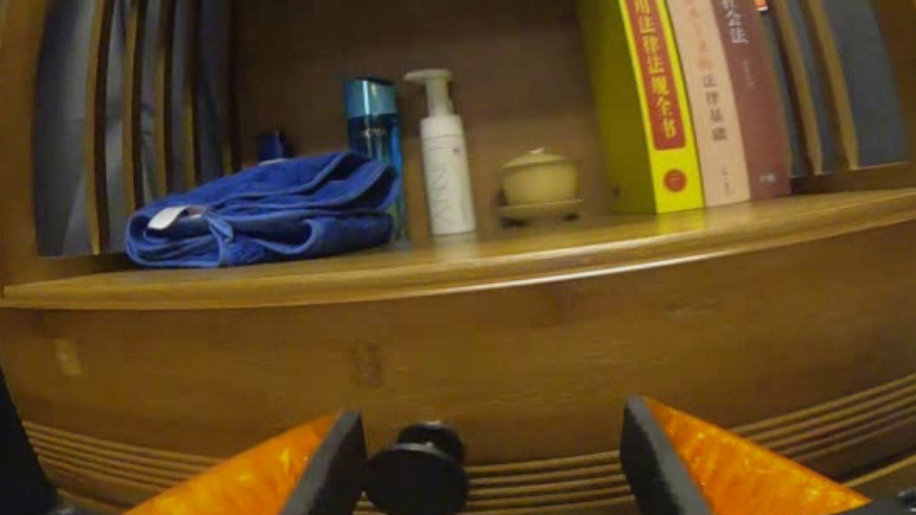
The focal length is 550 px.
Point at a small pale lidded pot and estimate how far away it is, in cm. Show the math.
Location: (538, 181)
Opposite edges: (499, 190), (580, 182)
Apparent span = sqrt((580 - 499)^2 + (190 - 182)^2) = 81 px
Real span ≈ 7.6 cm
Distance = focal length * real span / apparent span = 550 * 7.6 / 81 = 51.6 cm
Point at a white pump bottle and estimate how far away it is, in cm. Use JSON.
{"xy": [444, 151], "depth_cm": 55.0}
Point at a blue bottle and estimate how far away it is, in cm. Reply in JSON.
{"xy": [371, 134], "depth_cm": 53.8}
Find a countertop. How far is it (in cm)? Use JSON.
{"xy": [476, 257], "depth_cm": 23.6}
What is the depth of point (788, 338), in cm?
21.0
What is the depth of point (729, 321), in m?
0.21
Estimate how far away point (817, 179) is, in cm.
35.9
